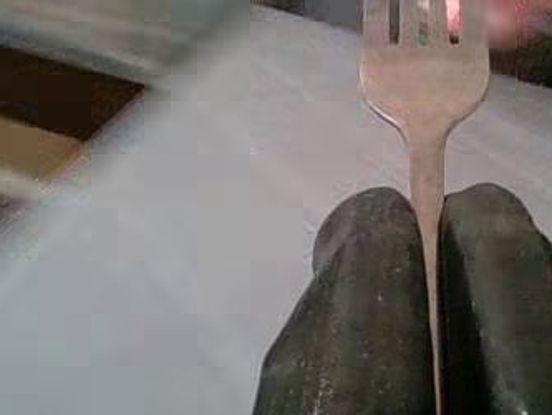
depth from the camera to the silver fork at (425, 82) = 0.118m
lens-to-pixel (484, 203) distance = 0.085m
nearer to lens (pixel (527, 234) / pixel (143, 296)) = Pixel (527, 234)
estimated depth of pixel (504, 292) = 0.066m
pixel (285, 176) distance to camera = 0.419m
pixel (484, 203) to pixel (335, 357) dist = 0.034m
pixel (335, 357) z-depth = 0.063m
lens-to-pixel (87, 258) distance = 0.301m
